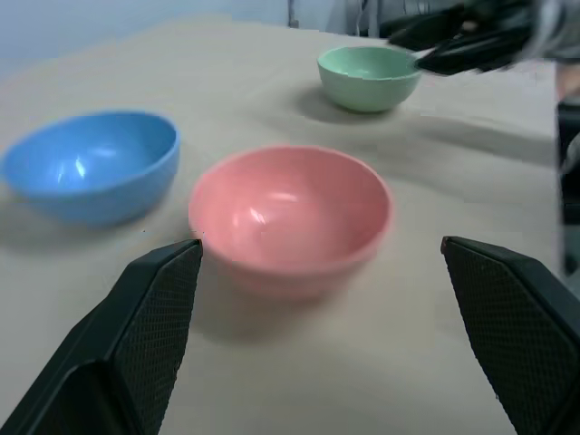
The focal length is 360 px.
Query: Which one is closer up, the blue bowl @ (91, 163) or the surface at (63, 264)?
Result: The surface at (63, 264) is nearer.
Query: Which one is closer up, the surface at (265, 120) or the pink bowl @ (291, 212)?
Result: The pink bowl @ (291, 212) is nearer.
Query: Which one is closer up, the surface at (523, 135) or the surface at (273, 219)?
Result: The surface at (273, 219) is nearer.
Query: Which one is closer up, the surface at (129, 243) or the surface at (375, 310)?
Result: The surface at (375, 310) is nearer.
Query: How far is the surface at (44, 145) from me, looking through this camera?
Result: About 299 mm from the camera.
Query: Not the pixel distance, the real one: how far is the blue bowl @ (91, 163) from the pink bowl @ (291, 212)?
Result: Close to 196 mm.
